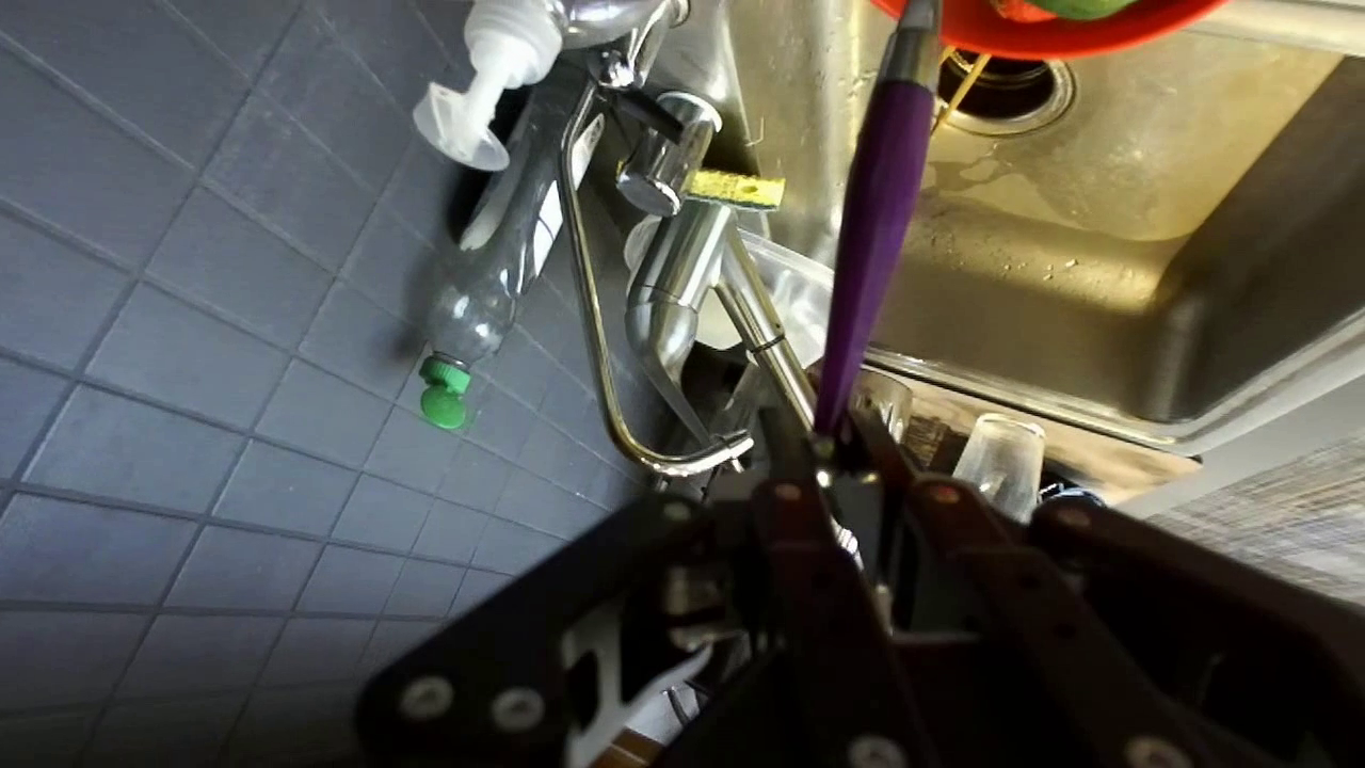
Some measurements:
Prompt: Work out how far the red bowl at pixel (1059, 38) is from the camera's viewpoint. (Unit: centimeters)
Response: It's roughly 27 cm from the lens.

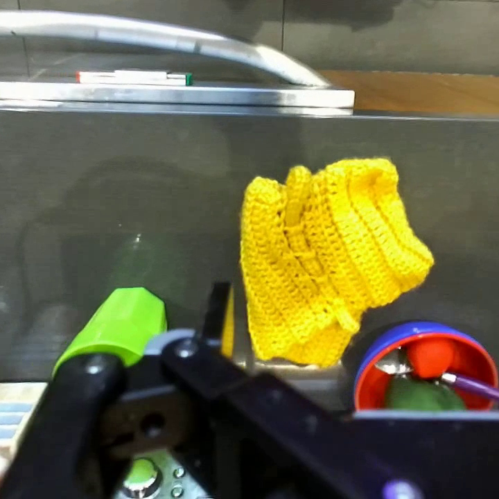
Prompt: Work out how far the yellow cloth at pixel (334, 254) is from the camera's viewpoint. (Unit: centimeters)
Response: It's roughly 44 cm from the lens.

